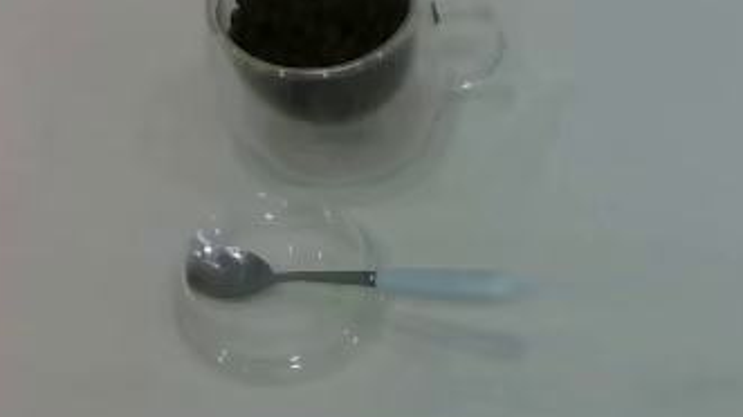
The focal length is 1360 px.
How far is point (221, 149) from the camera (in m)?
0.609
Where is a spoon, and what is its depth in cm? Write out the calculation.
Location: (227, 272)
Endpoints: (188, 269), (508, 298)
Span in pixels = √((508 - 188)² + (298 - 269)²) = 321 px
Physical span ≈ 13.2 cm
Distance from the camera = focal length · physical span / span in pixels = 1360 · 13.2 / 321 = 55.9 cm
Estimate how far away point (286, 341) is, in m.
0.555
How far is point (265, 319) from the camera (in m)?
0.561
